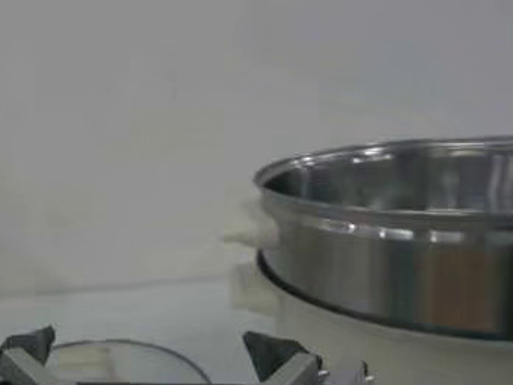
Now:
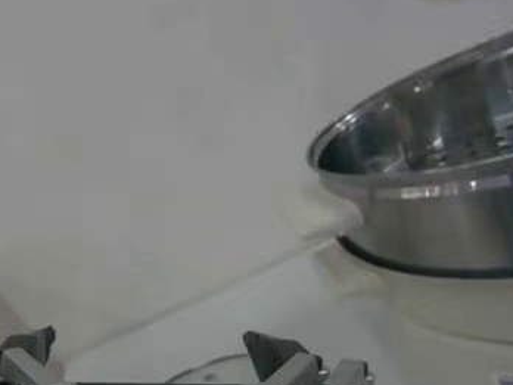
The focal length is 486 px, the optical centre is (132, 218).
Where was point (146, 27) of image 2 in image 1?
[171, 16]
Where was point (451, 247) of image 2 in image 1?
[346, 284]
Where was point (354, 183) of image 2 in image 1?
[287, 206]
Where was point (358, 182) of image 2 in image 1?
[291, 205]
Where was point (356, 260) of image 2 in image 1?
[268, 278]
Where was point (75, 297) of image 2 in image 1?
[14, 241]
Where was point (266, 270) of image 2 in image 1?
[196, 280]
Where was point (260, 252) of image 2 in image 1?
[197, 263]
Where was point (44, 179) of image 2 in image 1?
[26, 120]
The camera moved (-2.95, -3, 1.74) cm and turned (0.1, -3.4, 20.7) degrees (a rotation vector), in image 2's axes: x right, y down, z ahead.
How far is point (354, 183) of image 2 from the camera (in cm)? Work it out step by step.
Match in image 1: (287, 206)
Lens distortion: small
With the camera's turn undone = (287, 206) rotated by (-0.1, 3.4, -20.7) degrees = (304, 146)
Parallax in x = 304 - 354 = -50 px
Pixels from centre = 304 - 132 = 172 px
Depth = (focal length * move right - pixels from centre * move ahead) / parallax = (486 * (-2.95) - 172 * 1.74) / (-50) = (-1433.7 - 299.28) / (-50) = -1732.98 / (-50) = 34.7 cm
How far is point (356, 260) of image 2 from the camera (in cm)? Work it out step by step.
Match in image 1: (268, 278)
Lens distortion: small
With the camera's turn undone = (268, 278) rotated by (-0.1, 3.4, -20.7) degrees = (312, 222)
Parallax in x = 312 - 356 = -44 px
Pixels from centre = 312 - 132 = 180 px
Depth = (focal length * move right - pixels from centre * move ahead) / parallax = (486 * (-2.95) - 180 * 1.74) / (-44) = (-1433.7 - 313.2) / (-44) = -1746.9 / (-44) = 39.7 cm
